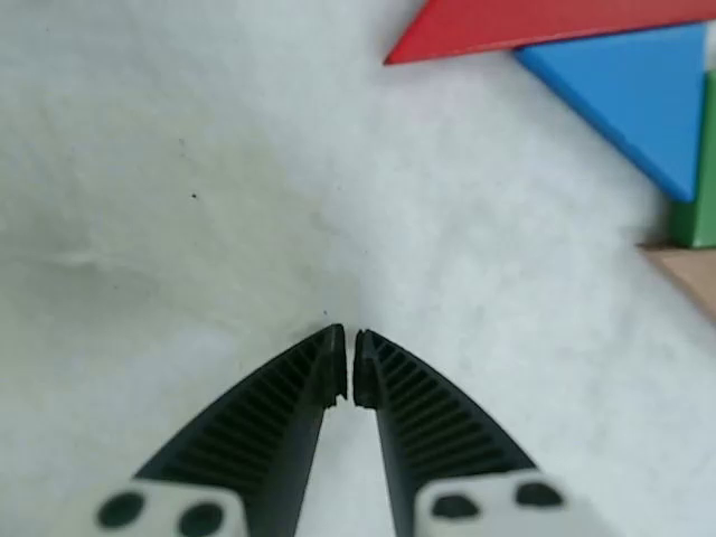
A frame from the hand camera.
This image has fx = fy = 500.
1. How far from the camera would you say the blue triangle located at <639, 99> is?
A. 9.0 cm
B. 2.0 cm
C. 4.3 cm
A
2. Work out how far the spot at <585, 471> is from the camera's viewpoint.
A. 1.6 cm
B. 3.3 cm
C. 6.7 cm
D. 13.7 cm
D
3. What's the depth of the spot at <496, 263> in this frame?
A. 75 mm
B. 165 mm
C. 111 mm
C
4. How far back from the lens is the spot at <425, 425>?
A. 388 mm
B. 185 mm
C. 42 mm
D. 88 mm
D
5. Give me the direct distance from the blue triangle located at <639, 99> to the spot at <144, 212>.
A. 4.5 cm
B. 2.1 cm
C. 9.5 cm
C
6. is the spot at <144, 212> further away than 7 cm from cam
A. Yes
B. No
A
